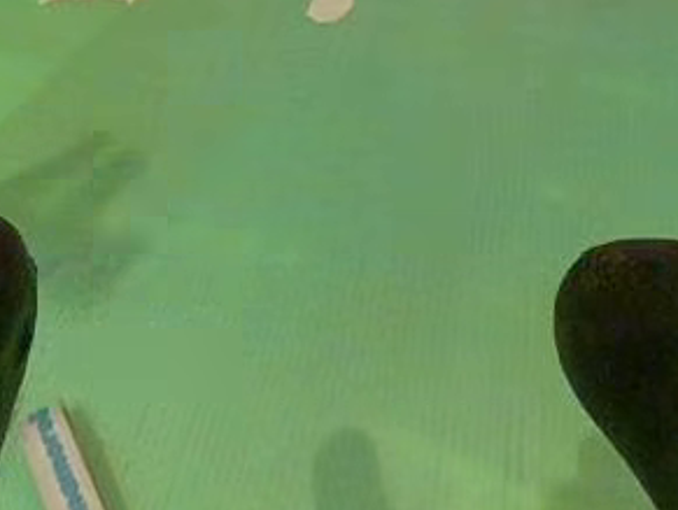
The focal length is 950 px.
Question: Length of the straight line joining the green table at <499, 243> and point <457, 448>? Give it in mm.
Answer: They're about 76 millimetres apart.

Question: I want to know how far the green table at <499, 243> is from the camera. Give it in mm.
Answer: It's roughly 307 millimetres from the lens.

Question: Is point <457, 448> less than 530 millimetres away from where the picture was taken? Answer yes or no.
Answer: yes

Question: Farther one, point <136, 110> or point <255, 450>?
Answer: point <136, 110>

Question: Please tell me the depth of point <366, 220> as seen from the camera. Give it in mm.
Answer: About 316 millimetres.

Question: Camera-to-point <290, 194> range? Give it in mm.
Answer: It's 325 millimetres away.

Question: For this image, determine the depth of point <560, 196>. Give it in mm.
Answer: Looks like 320 millimetres.

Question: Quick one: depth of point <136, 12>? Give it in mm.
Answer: 403 millimetres or so.

